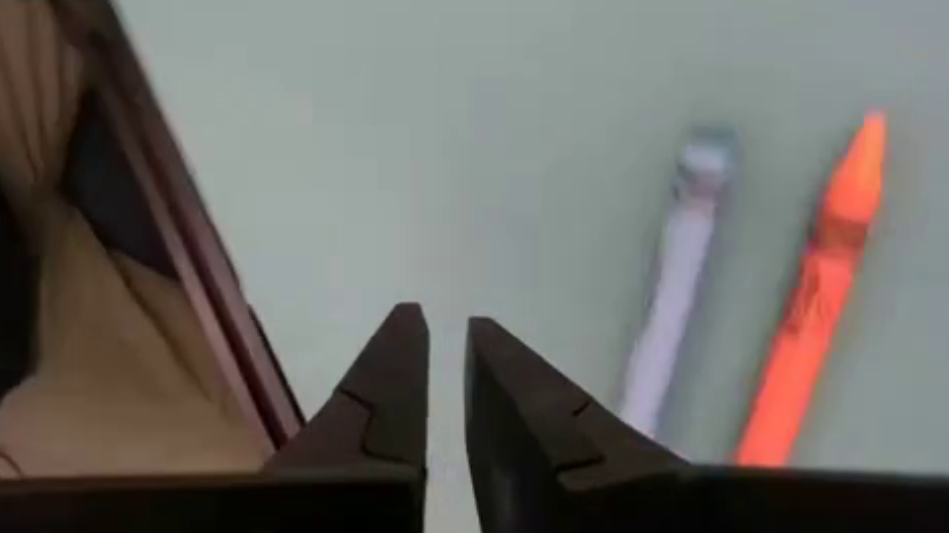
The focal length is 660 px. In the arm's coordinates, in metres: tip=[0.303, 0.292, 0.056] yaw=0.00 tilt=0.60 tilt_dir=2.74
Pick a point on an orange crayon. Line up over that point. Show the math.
Orange crayon: at (808, 296)
Going straight down, the gripper lands at: (557, 288)
Error right in the image ≈ 0.050 m
Error up in the image ≈ 0.004 m
Image right, in the arm's axes = (cos(yaw), sin(yaw)) = (cos(0.00), sin(0.00)) = (1.000, 0.000)
Image up, in the arm's axes = (-sin(yaw), cos(yaw)) = (0.000, 1.000)
Move = error right * image right + error up * image up = 0.050 * (1.000, 0.000) + 0.004 * (0.000, 1.000) = (0.050, 0.004) m
Target = tip + move = (0.303, 0.292) + (0.050, 0.004) = (0.353, 0.296) m
Distance to move = sqrt(0.050^2 + 0.004^2) = 0.050 m
Lined up before the move (within 0.02 m)? 0.050 >= 0.02, so no
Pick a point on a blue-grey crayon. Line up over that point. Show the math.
Blue-grey crayon: at (668, 288)
Going straight down, the gripper lands at: (557, 288)
Error right in the image ≈ 0.024 m
Error up in the image ≈ 0.003 m
Image right, in the arm's axes = (cos(yaw), sin(yaw)) = (cos(0.00), sin(0.00)) = (1.000, 0.000)
Image up, in the arm's axes = (-sin(yaw), cos(yaw)) = (0.000, 1.000)
Move = error right * image right + error up * image up = 0.024 * (1.000, 0.000) + 0.003 * (0.000, 1.000) = (0.024, 0.003) m
Target = tip + move = (0.303, 0.292) + (0.024, 0.003) = (0.327, 0.295) m
Distance to move = sqrt(0.024^2 + 0.003^2) = 0.024 m
Lined up before the move (within 0.02 m)? 0.024 >= 0.02, so no
